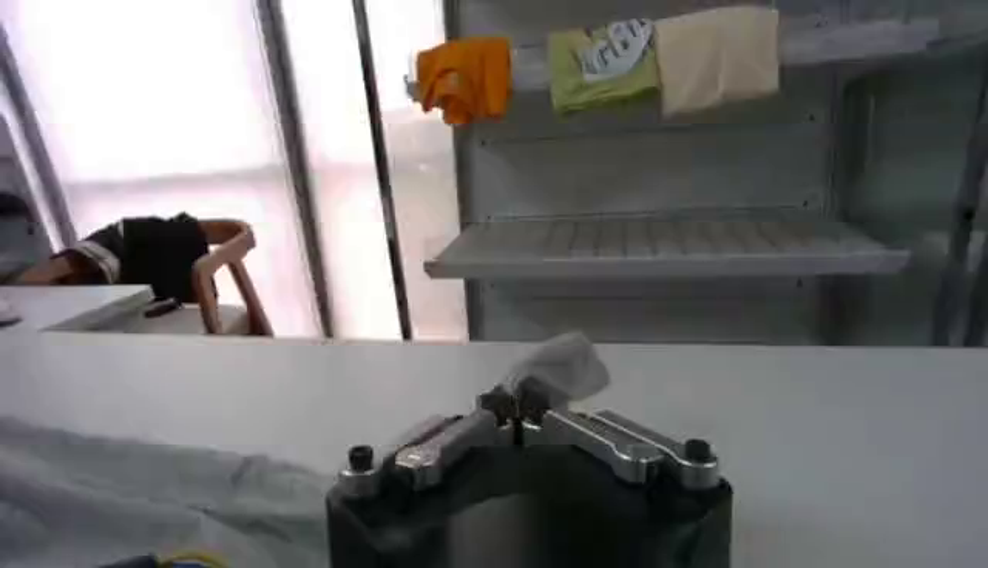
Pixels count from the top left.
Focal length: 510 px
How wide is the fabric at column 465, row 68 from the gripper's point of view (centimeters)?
18.1 cm

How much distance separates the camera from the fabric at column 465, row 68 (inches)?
37.6 in

